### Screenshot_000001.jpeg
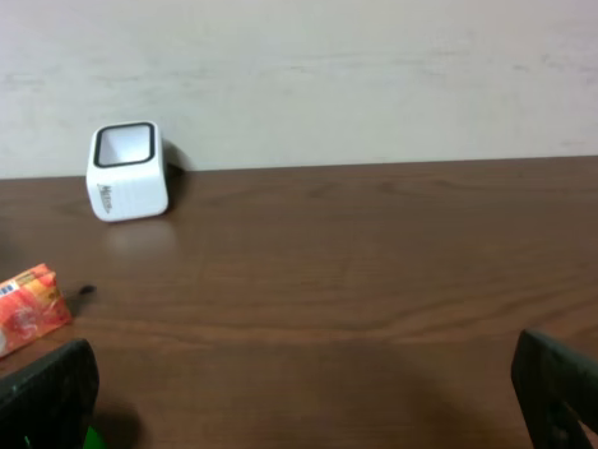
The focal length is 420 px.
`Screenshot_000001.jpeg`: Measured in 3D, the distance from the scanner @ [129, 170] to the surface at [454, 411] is 40.3 cm.
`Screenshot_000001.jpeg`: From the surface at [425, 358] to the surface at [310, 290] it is 11.4 cm.
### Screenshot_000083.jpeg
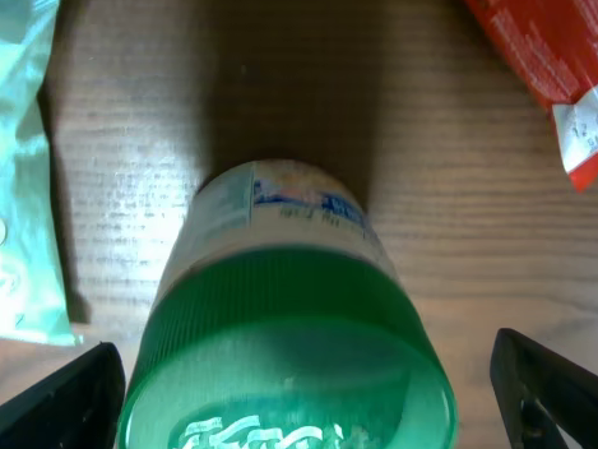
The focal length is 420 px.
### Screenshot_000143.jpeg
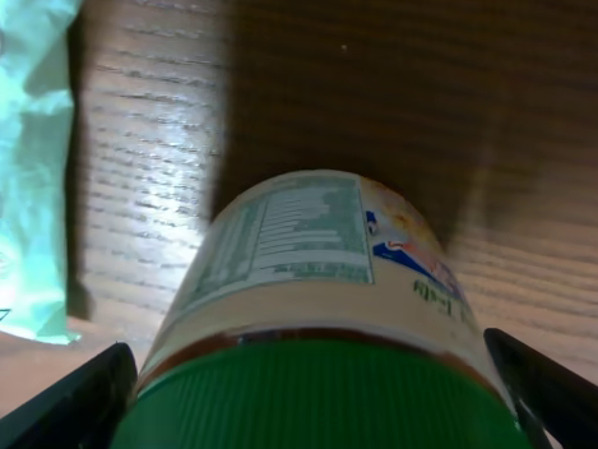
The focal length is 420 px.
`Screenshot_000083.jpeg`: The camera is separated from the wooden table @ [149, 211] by 14.5 cm.
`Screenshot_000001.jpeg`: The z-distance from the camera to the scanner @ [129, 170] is 47.1 cm.
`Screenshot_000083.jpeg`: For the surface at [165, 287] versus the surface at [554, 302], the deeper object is the surface at [554, 302].
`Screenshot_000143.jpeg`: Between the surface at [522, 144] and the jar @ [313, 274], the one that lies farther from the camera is the surface at [522, 144].
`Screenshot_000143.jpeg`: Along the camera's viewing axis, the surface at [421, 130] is 10.1 cm out.
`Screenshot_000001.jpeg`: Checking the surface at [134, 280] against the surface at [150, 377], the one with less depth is the surface at [150, 377].
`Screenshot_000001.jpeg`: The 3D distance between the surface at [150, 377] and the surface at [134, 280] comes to 12.6 cm.
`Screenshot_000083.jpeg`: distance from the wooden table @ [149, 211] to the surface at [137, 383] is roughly 8.6 cm
